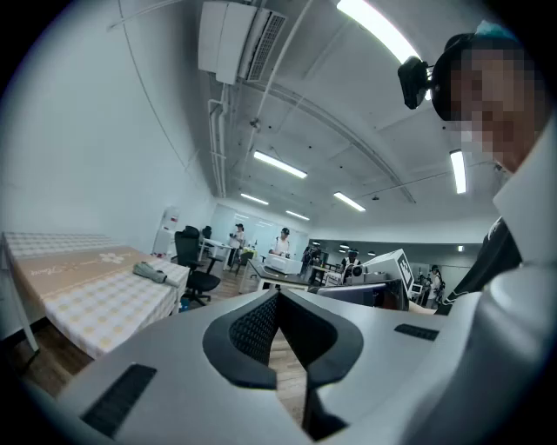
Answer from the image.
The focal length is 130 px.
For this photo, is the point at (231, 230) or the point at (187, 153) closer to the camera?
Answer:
the point at (187, 153)
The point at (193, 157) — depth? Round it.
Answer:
around 8 ft
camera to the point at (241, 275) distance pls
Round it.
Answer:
around 12 ft
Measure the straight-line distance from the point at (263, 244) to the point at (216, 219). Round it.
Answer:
around 7 ft
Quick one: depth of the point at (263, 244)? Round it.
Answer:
around 17 ft
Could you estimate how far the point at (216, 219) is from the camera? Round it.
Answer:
around 16 ft
